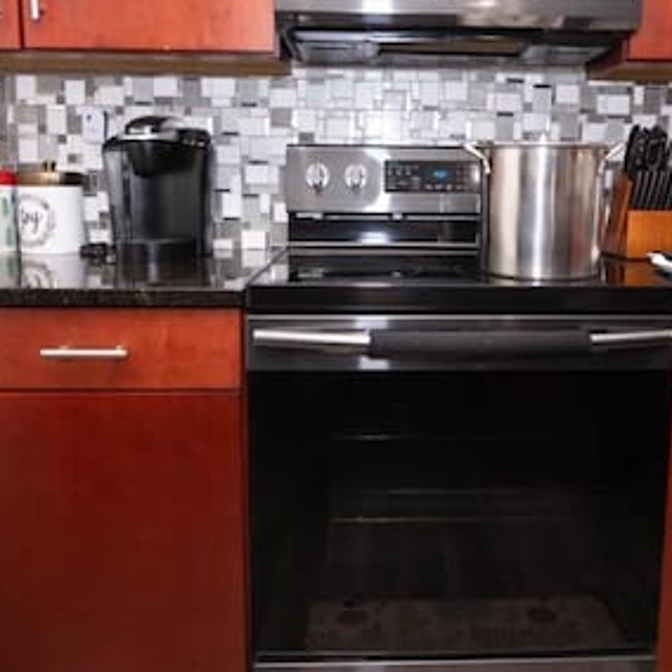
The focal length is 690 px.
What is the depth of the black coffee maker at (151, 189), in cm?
144.8
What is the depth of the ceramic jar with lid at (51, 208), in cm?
151.0
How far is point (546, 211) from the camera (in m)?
1.225
